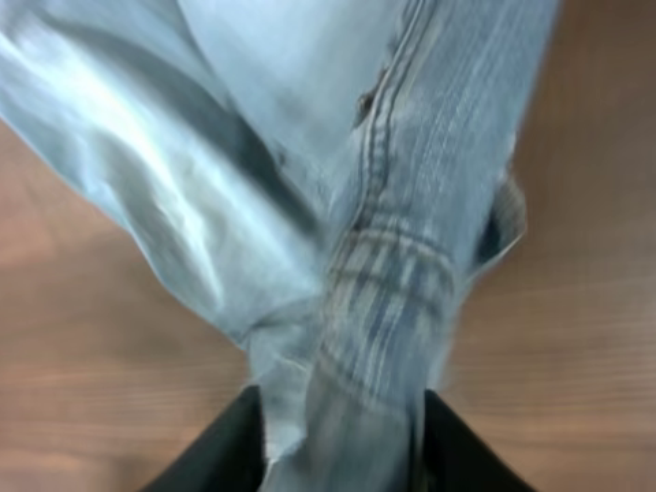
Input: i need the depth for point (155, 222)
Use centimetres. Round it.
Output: 39 centimetres
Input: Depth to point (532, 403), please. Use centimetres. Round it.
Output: 34 centimetres
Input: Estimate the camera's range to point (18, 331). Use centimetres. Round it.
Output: 52 centimetres
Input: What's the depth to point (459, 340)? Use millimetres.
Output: 343 millimetres
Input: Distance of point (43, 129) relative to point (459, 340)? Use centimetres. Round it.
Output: 40 centimetres
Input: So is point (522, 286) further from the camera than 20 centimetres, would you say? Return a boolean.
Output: true
